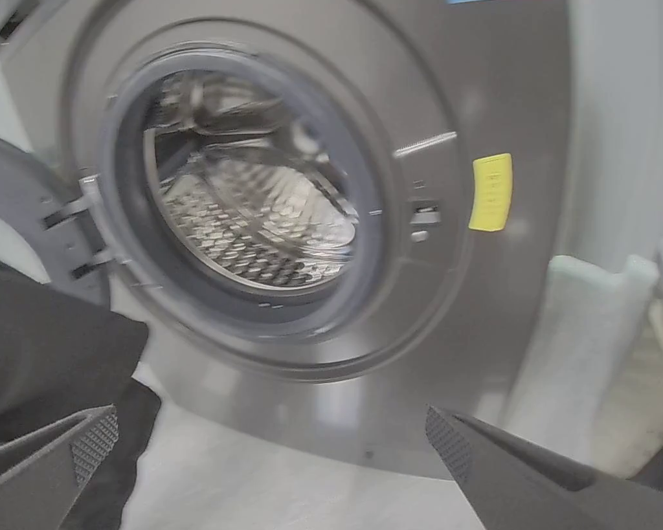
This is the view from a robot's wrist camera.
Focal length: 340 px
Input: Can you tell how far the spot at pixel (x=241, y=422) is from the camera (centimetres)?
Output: 56.3 cm
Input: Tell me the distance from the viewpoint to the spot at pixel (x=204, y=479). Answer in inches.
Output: 21.0 in
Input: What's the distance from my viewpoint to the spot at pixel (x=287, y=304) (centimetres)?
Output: 42.7 cm
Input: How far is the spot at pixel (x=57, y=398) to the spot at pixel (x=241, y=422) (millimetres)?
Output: 436 mm
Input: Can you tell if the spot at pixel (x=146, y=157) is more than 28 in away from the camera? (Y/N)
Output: N
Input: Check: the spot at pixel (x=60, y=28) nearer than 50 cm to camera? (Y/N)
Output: Y
